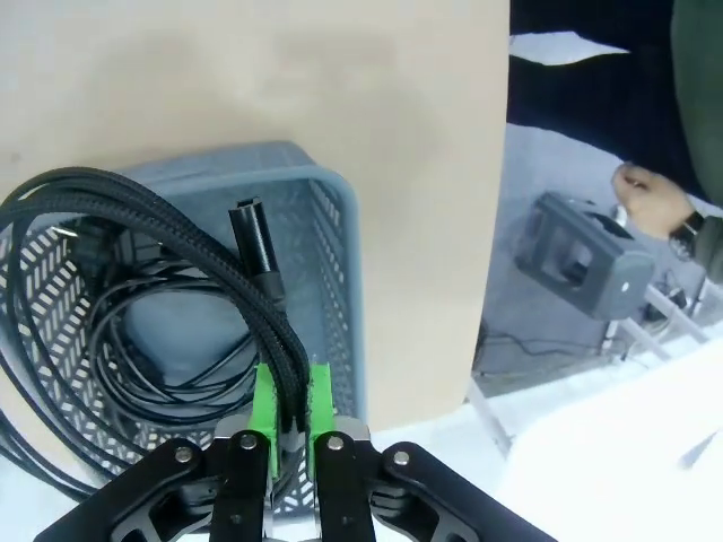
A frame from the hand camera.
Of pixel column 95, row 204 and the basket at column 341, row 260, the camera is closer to pixel column 95, row 204.
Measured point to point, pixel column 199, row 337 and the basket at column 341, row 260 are 19.4 cm apart.
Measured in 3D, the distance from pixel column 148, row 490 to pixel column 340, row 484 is 4.5 cm.
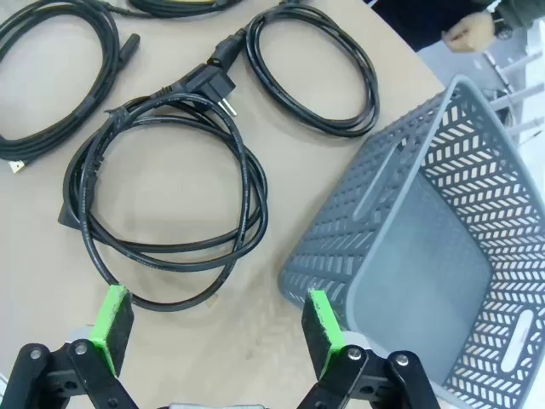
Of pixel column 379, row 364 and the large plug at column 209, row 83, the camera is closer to pixel column 379, row 364.
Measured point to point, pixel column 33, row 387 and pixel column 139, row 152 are 20.6 cm apart.
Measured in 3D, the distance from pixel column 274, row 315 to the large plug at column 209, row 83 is 20.1 cm.
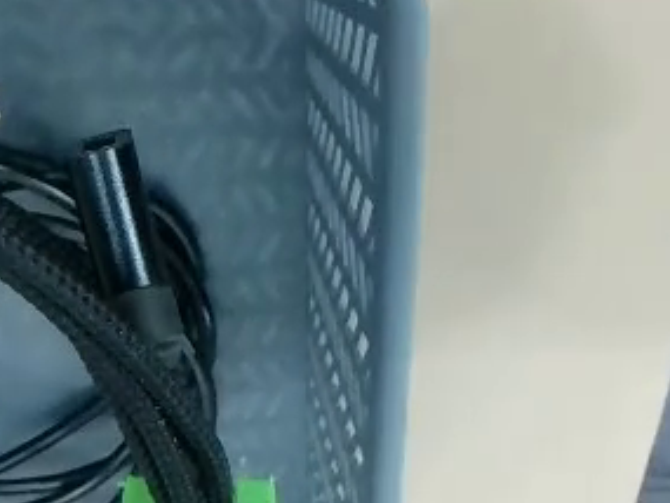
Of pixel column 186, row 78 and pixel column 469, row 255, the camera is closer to pixel column 186, row 78.
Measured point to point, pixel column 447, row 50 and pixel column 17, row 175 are 15.1 cm apart.
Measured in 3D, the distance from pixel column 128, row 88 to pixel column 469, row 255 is 14.0 cm.
